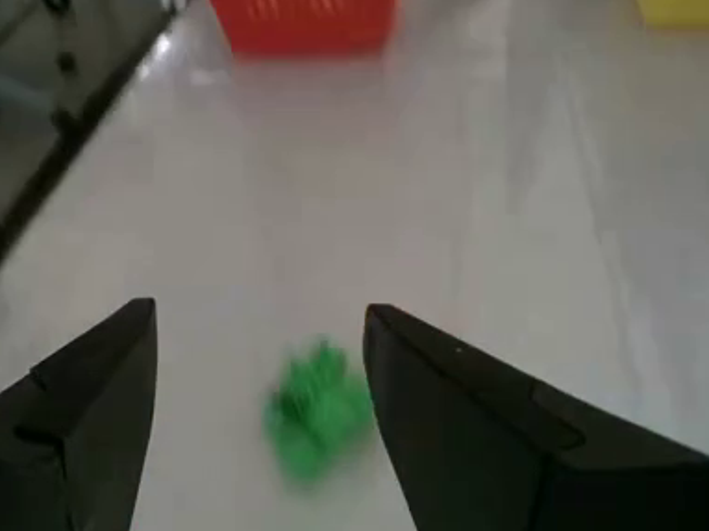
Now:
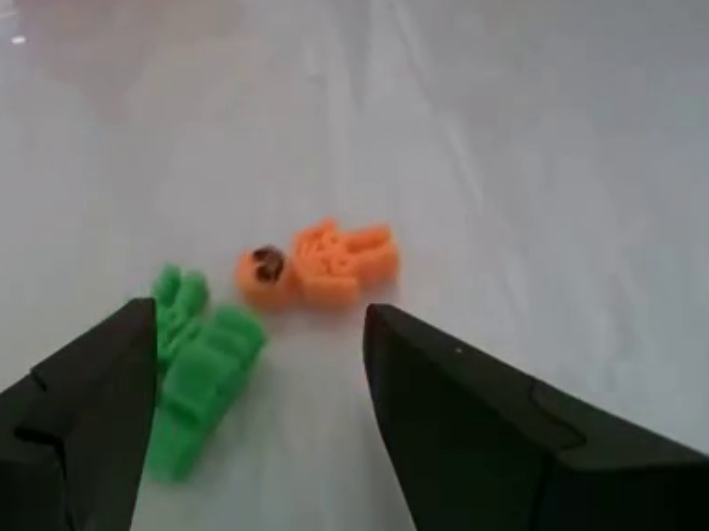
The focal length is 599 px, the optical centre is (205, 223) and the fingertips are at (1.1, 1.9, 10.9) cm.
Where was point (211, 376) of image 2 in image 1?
[340, 422]
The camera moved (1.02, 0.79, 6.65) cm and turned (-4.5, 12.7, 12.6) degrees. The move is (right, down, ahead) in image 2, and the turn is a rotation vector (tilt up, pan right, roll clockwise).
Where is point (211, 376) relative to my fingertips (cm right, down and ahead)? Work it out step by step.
Match in image 1: (340, 422)
Lens distortion: small
Corrected for the turn = (340, 422) rotated by (4.5, -12.7, -12.6) degrees = (237, 348)
Disparity in y = 348 - 376 = -28 px
Pixels from centre = 348 - 223 = 125 px
Depth = (focal length * move down - pixels from centre * move ahead) / disparity = (599 * 0.79 - 125 * 6.65) / (-28) = (473.21 - 831.25) / (-28) = -358.04 / (-28) = 12.8 cm
Right of the camera = (x - centre x) * depth / focal length = (211 - 205) * 12.8 / 599 = 0.1 cm
Down from the camera = (y - centre y) * depth / focal length = (376 - 223) * 12.8 / 599 = 3.3 cm
From the fingertips = (right, down, depth) - fingertips = (0.1, 3.3, 12.8) - (1.1, 1.9, 10.9) = (-1.0, 1.4, 1.9) cm
If I closed now, would that point be between the fingertips? no
